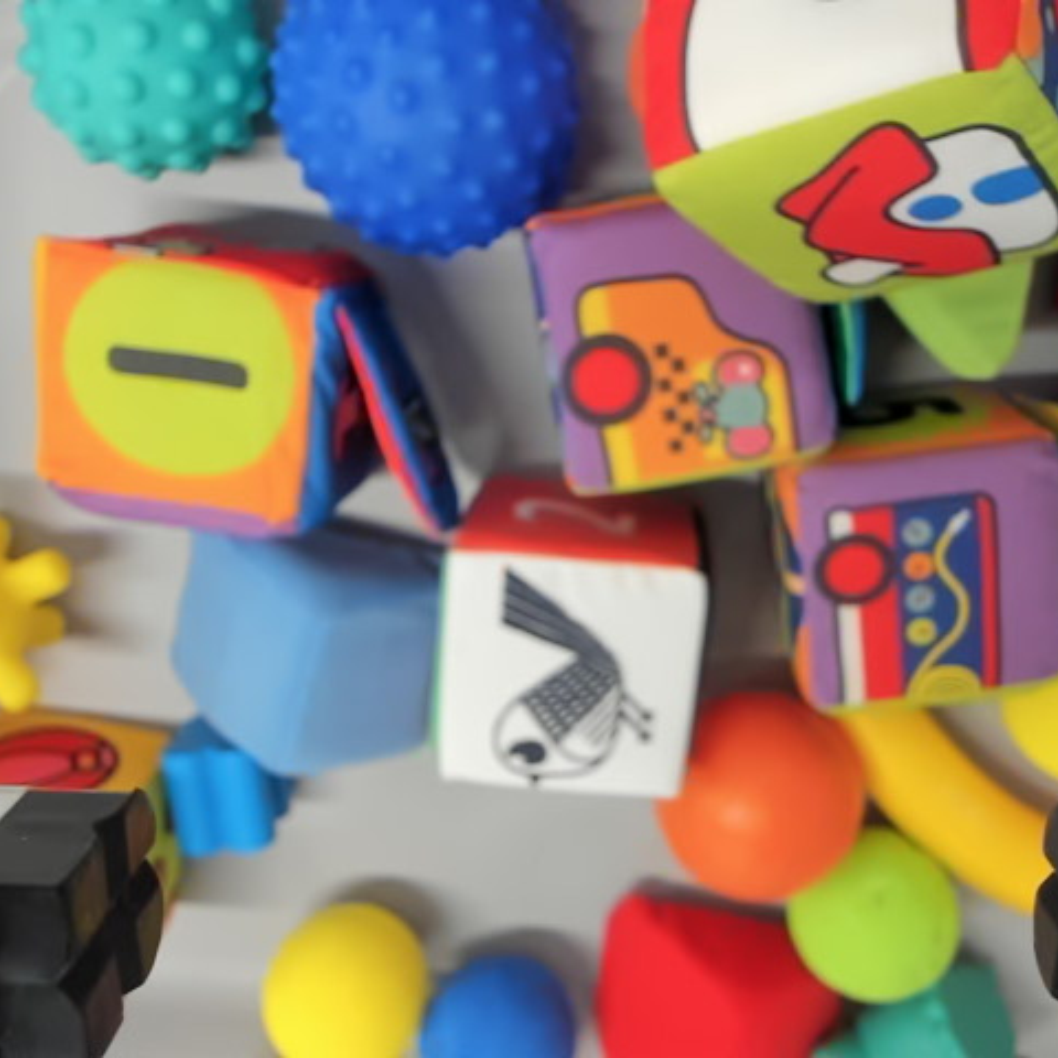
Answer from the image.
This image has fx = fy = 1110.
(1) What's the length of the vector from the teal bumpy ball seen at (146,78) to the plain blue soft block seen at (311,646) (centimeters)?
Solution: From the teal bumpy ball seen at (146,78) to the plain blue soft block seen at (311,646) it is 17.7 centimeters.
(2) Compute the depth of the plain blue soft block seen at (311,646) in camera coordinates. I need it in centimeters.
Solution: The range from the camera to the plain blue soft block seen at (311,646) is 37.1 centimeters.
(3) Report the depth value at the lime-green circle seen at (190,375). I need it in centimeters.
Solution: The camera sees the lime-green circle seen at (190,375) at a depth of 32.0 centimeters.
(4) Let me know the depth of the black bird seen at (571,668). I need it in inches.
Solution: The camera is separated from the black bird seen at (571,668) by 13.4 inches.
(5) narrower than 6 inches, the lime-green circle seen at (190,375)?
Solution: yes
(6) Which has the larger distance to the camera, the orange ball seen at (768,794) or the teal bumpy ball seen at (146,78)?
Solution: Of the two, the orange ball seen at (768,794) and the teal bumpy ball seen at (146,78), the farther is the orange ball.
